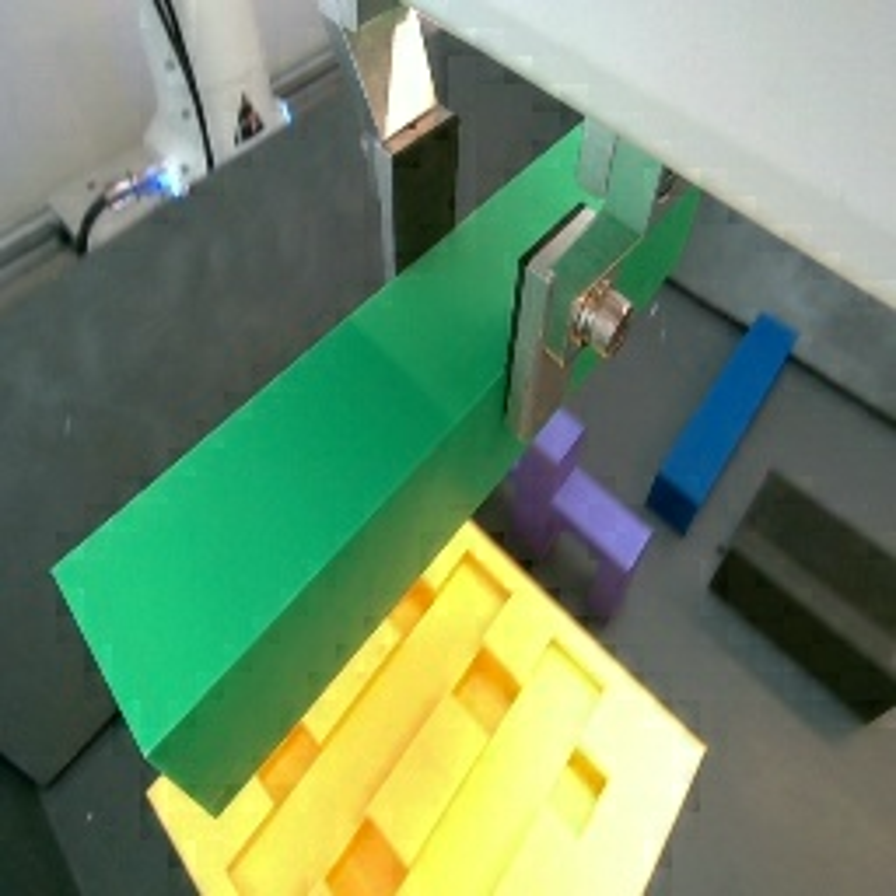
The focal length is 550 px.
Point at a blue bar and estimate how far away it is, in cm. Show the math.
Position in the image: (708, 442)
Edges: (663, 517), (776, 324)
Size in pixels = √((776 - 663)² + (517 - 324)²) = 224 px
True size ≈ 19.3 cm
Distance from the camera = focal length × true size / size in pixels = 550 × 19.3 / 224 = 47.4 cm
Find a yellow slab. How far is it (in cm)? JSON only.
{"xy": [484, 743], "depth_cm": 32.2}
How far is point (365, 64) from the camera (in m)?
0.130
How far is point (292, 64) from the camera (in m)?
0.913
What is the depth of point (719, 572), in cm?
41.0
